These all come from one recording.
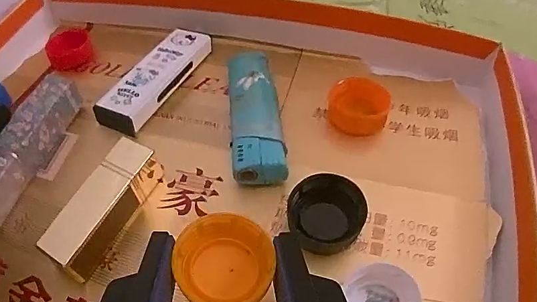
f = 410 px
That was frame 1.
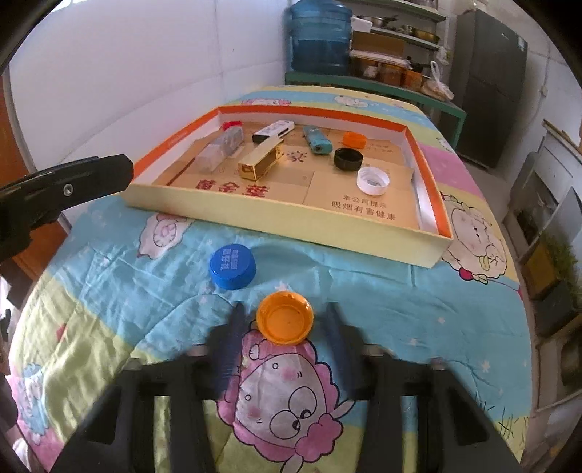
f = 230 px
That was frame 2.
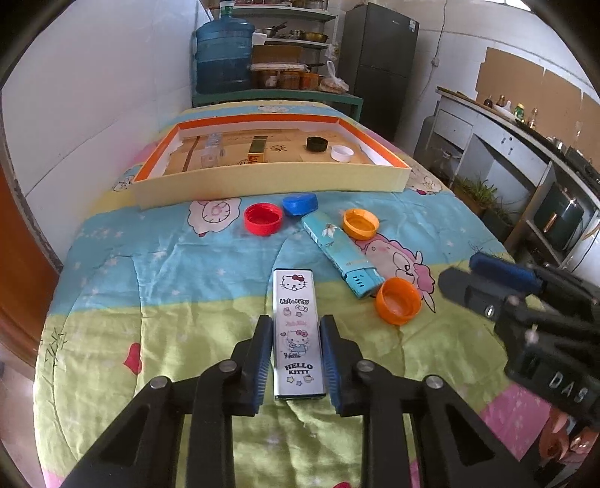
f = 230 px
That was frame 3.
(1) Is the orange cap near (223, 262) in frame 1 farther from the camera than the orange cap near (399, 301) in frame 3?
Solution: no
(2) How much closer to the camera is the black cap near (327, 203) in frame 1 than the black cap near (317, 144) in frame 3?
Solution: 13.4 cm
